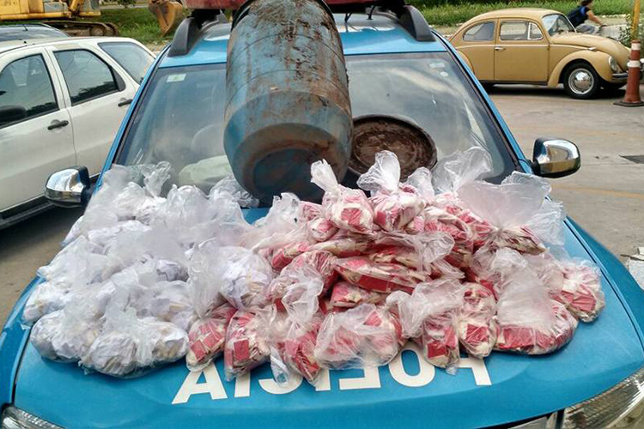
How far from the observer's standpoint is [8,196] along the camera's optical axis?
6129 mm

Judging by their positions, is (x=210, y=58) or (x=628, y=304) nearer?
(x=628, y=304)

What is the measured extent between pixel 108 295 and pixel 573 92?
12910 mm

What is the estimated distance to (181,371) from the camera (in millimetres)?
2061

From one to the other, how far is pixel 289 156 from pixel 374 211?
0.63m

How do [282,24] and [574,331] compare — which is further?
[282,24]

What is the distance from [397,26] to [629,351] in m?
2.53

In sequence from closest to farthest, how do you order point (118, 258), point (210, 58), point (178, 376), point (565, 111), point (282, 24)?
point (178, 376) < point (118, 258) < point (282, 24) < point (210, 58) < point (565, 111)

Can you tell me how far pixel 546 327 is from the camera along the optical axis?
2.08 meters

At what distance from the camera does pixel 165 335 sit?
208 cm

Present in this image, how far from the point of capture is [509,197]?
2.35 metres

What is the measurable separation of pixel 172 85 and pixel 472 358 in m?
2.28

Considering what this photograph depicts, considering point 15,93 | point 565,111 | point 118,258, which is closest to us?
point 118,258

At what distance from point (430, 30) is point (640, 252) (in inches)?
113

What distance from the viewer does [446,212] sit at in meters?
2.30

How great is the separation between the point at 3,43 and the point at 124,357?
6.24 m

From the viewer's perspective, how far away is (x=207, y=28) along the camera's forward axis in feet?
14.3

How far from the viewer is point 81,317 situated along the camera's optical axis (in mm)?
2145

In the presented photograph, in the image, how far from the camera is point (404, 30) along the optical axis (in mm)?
3961

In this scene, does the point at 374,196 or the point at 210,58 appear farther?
the point at 210,58

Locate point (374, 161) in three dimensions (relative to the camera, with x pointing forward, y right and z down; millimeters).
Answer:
(3154, 244, -244)

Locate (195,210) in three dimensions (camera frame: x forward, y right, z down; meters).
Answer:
(2.66, -0.49, -0.02)

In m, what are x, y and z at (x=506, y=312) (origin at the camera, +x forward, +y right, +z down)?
(2.13, 0.58, 0.31)
